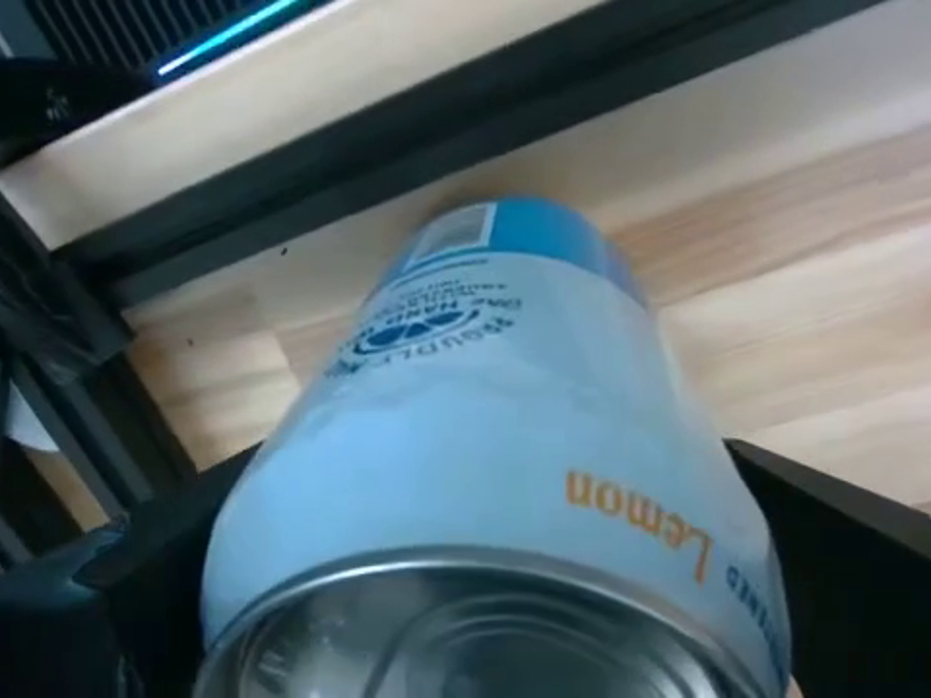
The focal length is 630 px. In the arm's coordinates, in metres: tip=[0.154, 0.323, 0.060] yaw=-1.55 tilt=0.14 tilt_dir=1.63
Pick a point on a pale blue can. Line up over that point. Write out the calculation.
Pale blue can: at (483, 483)
Spot straight below the gripper: (520, 343)
Error right in the image ≈ 0.000 m
Error up in the image ≈ 0.027 m, ignoring height (the point only appears below the landing spot because of the viewpoint)
Image right, in the arm's axes = (cos(yaw), sin(yaw)) = (cos(-1.55), sin(-1.55)) = (0.021, -1.000)
Image up, in the arm's axes = (-sin(yaw), cos(yaw)) = (1.000, 0.021)
Move = error right * image right + error up * image up = 0.000 * (0.021, -1.000) + 0.027 * (1.000, 0.021) = (0.027, 0.001) m
New position = tip + move = (0.154, 0.323) + (0.027, 0.001) = (0.181, 0.324) m
Distance to move = sqrt(0.027^2 + 0.001^2) = 0.027 m
Lined up to begin with (within 0.02 m)? 0.027 >= 0.02, so no
